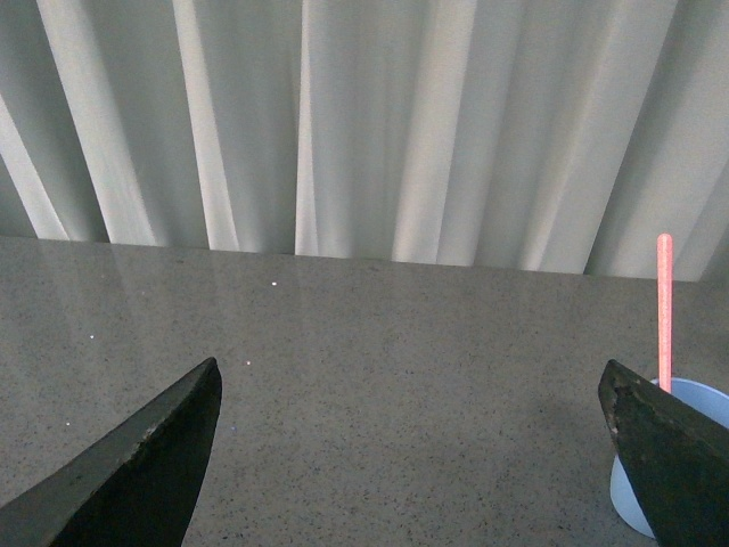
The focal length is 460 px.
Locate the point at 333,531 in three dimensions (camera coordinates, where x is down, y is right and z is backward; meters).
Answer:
(0.187, -0.023, -0.337)

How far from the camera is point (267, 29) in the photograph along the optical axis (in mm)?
543

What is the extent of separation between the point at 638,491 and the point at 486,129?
0.530 m

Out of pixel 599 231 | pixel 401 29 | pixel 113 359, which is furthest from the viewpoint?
pixel 599 231

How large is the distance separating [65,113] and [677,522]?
766 mm

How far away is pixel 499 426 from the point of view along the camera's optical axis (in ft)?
1.394

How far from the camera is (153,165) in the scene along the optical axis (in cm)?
64.0

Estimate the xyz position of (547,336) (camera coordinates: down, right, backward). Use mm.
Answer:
(67, 218, -541)

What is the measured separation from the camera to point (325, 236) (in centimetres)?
67.0

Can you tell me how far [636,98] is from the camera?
52.1cm

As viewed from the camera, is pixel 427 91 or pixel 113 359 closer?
pixel 113 359

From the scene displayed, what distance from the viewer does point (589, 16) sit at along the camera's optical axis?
0.493 meters

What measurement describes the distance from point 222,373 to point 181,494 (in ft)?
1.353

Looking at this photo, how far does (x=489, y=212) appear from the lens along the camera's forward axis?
2.098 feet

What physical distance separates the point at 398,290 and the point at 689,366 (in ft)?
1.144

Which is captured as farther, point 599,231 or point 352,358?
point 599,231

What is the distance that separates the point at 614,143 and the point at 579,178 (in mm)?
55

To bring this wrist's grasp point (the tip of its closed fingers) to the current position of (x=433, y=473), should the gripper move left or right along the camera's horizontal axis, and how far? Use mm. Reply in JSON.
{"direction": "right", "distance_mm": 49}

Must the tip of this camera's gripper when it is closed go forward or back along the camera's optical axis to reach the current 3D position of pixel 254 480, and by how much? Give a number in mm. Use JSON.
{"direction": "forward", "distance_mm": 269}

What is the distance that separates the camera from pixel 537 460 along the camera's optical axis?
39.3 centimetres

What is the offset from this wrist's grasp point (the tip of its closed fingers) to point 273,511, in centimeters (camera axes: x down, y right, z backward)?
(15.7, -7.9, -24.8)

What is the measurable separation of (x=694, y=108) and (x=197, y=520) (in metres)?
0.666

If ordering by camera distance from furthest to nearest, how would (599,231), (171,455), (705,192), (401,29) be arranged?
(599,231)
(705,192)
(401,29)
(171,455)

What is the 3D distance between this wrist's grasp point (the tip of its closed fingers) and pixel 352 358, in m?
0.404

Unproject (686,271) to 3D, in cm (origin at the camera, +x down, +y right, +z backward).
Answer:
(-1.2, 46.7, -65.3)

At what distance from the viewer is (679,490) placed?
7.7cm

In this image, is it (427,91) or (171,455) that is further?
(427,91)
